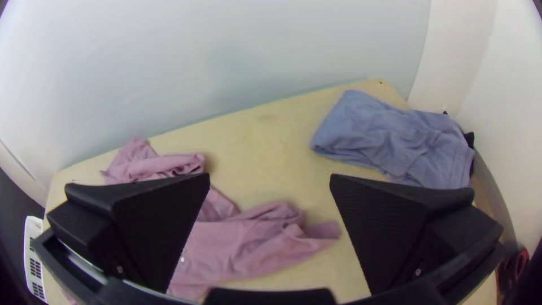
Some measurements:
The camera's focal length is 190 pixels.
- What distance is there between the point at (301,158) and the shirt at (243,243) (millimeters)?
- 161 mm
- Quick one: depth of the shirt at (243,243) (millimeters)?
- 213 mm
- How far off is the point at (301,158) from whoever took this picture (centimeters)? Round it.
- 31 cm
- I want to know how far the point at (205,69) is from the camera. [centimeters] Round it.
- 38 cm
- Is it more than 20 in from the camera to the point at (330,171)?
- nope
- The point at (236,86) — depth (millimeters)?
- 423 mm
